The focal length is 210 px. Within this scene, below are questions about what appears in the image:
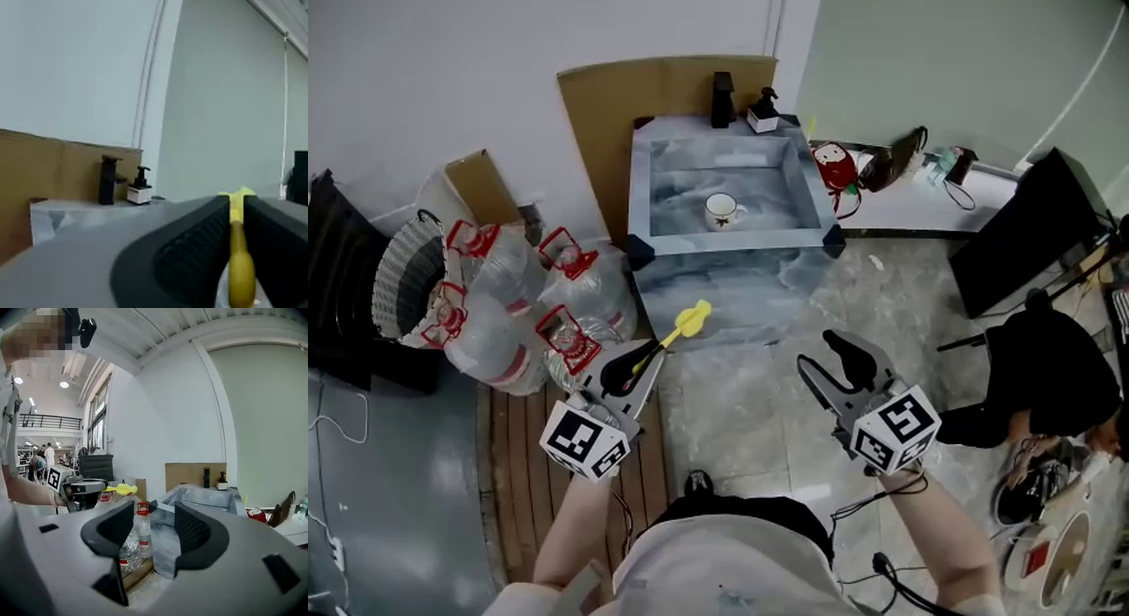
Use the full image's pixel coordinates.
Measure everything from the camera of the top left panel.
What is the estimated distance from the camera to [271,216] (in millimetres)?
83

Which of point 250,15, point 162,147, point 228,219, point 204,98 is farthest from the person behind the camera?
point 250,15

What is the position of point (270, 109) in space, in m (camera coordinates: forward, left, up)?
(1.949, -1.227, 0.446)

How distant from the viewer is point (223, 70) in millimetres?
1528

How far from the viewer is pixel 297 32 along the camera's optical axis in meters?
2.04

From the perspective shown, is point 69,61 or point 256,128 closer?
point 69,61

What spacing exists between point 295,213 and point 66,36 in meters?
0.92

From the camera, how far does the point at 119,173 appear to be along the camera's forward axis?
2.873 feet

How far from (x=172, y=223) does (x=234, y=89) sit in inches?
69.19

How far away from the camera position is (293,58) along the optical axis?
2.27 m

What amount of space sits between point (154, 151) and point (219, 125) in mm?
771

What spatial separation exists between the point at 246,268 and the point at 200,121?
1.41 metres

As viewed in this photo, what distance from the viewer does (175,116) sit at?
1325 millimetres

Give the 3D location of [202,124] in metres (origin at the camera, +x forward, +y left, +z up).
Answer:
(1.453, -0.339, 0.204)

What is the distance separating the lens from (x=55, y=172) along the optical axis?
772mm

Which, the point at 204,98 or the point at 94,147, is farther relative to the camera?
the point at 204,98

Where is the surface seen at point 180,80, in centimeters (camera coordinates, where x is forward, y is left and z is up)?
(131.6, -15.9, 48.0)

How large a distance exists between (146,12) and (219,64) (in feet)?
2.69

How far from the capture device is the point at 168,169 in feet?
4.36

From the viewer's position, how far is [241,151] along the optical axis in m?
1.71

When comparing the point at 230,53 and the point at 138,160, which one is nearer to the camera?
the point at 138,160

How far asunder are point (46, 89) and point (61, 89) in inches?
2.16

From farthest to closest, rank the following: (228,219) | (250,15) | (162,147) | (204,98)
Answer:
(250,15), (204,98), (162,147), (228,219)
